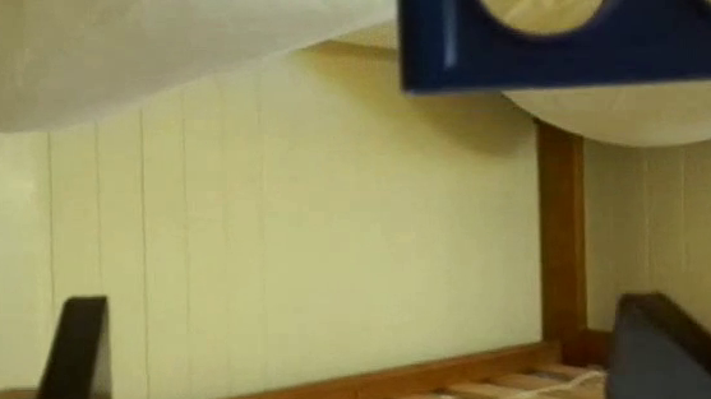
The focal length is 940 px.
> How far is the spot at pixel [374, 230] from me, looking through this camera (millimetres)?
1757 millimetres
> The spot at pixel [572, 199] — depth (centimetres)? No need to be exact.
212 centimetres
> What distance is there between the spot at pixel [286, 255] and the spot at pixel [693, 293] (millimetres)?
860 millimetres
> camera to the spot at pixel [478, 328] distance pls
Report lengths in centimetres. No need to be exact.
197 centimetres
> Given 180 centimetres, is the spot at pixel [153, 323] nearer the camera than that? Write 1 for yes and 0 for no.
1
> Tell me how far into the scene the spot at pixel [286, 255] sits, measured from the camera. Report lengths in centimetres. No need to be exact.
160 centimetres
